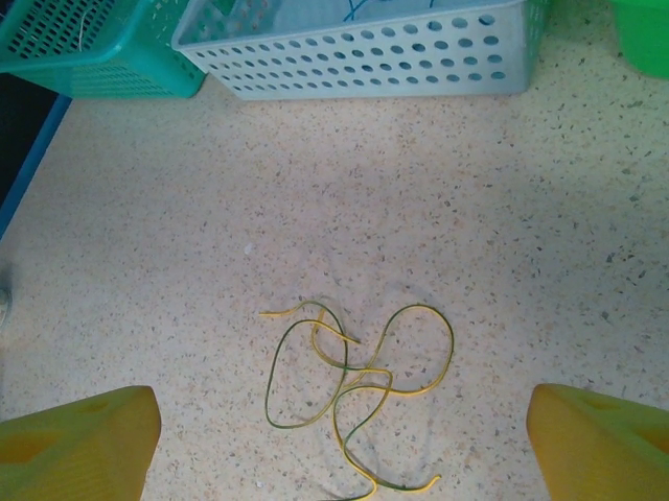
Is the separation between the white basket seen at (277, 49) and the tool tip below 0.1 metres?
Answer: no
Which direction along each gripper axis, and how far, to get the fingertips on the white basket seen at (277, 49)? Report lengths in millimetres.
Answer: left by 46 millimetres, up by 75 millimetres, forward by 269 millimetres
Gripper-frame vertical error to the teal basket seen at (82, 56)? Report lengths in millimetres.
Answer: up by 71 millimetres
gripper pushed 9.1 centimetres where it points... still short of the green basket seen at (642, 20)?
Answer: yes
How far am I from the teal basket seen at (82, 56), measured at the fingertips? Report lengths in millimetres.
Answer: ~426 millimetres
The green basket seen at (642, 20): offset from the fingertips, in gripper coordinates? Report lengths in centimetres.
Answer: right by 14.0 centimetres, up by 8.7 centimetres, forward by 15.0 centimetres
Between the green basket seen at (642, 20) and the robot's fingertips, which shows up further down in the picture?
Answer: the robot's fingertips
